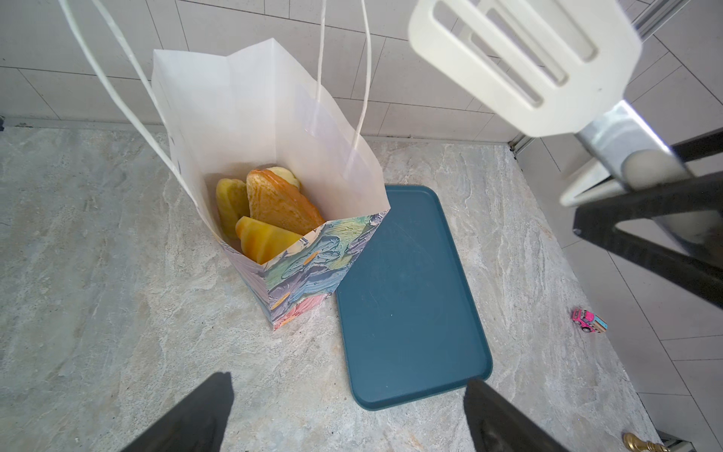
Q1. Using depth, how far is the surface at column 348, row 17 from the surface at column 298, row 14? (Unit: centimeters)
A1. 8.3 cm

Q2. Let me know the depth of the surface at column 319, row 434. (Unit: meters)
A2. 0.361 m

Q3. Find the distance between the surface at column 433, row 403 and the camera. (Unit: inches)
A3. 16.3 in

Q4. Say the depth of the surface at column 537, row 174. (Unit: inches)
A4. 29.4 in

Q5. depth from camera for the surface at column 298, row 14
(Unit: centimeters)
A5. 40.8 cm

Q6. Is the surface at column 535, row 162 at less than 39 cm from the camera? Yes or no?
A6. no

